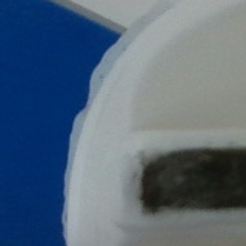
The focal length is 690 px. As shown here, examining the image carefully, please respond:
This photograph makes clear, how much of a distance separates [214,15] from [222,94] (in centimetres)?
1.3

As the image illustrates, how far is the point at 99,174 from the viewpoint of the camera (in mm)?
108

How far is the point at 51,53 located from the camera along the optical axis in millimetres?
176

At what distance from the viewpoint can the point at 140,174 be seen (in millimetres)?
93

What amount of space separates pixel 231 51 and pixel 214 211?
0.025 meters

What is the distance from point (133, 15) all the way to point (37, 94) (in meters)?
0.031

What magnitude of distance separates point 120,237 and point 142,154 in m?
0.013

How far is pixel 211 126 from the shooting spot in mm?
100

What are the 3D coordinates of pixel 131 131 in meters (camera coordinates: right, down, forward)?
(0.001, 0.001, 0.102)

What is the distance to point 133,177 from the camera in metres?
0.094

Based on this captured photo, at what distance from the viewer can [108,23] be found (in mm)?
175

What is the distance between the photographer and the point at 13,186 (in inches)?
7.12

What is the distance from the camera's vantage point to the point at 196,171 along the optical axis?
0.303 feet

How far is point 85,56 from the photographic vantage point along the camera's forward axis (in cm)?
17.6

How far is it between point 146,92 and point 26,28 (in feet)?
0.259

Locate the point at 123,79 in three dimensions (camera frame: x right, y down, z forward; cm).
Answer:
(0.0, -0.7, 11.2)

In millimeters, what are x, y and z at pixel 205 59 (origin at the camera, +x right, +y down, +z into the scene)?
(12, -10, 103)

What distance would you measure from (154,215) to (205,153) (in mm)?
11
